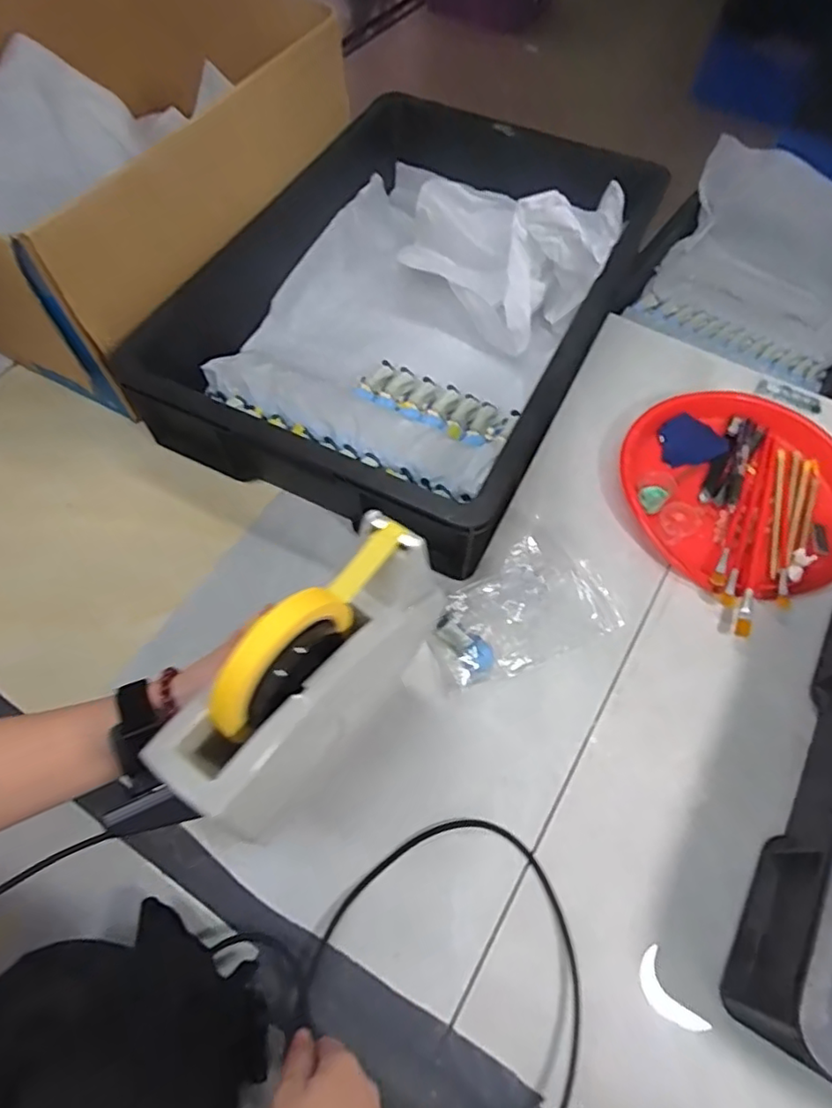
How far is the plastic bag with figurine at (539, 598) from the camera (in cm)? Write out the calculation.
Endpoints: (436, 660), (600, 579)
Physical size ~ 17.8 cm
Size in pixels = sqrt((600 - 436)**2 + (660 - 579)**2) = 183 px
Focal length ~ 590 px
Depth = focal length * physical size / size in pixels = 590 * 17.8 / 183 = 57.4 cm
